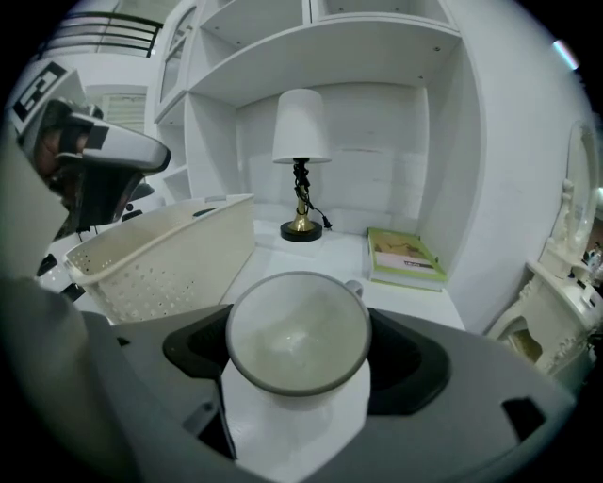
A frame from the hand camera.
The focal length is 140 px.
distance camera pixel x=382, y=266 256 millimetres
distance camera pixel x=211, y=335 64 millimetres
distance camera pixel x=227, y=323 77 millimetres
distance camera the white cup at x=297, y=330 94 millimetres
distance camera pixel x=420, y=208 372 millimetres
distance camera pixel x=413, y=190 369 millimetres
